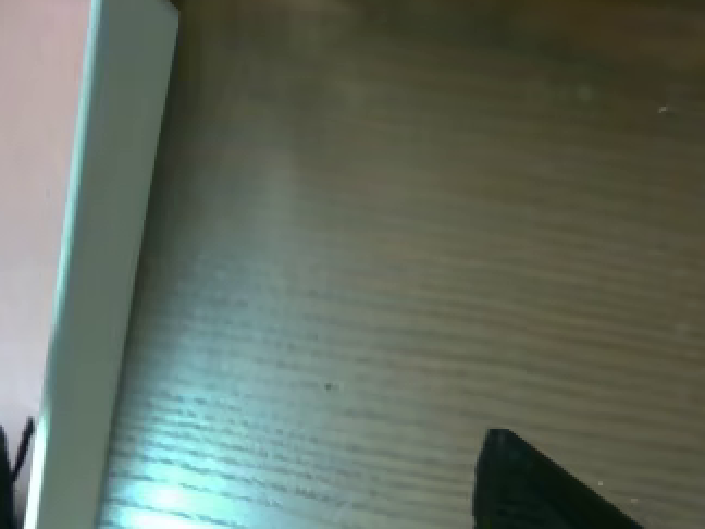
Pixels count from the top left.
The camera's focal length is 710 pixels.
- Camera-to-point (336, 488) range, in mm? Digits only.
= 218
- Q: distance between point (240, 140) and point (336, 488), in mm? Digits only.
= 108
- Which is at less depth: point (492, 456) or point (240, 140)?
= point (492, 456)
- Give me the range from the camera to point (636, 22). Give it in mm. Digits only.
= 198
